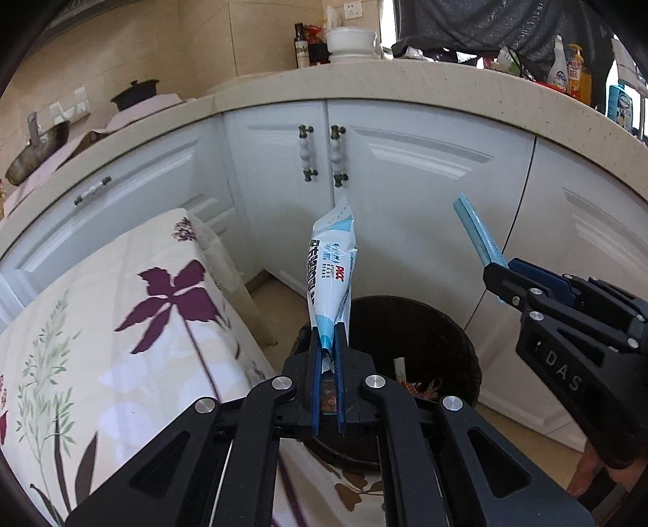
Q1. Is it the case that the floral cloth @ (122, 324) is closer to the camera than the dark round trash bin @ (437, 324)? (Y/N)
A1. Y

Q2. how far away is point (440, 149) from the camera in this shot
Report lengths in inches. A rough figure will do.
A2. 12 in

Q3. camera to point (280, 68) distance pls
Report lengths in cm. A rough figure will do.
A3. 67 cm

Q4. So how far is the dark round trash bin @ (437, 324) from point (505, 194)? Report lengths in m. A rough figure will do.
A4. 0.23 m

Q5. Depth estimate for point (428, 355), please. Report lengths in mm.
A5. 402 mm

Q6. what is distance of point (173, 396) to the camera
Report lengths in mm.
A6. 127 mm

